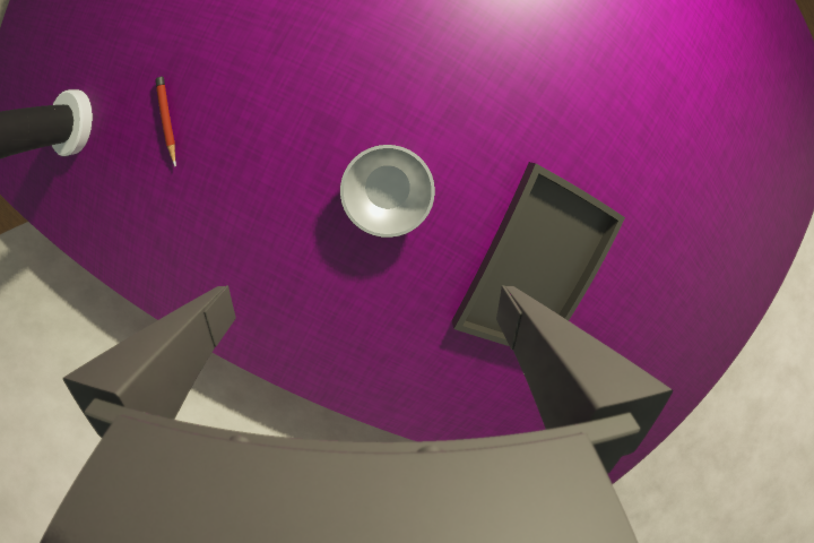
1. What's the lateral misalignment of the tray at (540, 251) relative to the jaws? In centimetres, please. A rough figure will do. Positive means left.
-18
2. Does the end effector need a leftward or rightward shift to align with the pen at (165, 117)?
left
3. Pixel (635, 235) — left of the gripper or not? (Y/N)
N.
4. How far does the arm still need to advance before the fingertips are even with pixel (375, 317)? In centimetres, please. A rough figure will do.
22
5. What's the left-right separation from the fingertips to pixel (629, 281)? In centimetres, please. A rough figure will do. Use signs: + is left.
-33
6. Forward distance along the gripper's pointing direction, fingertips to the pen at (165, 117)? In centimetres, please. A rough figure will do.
22
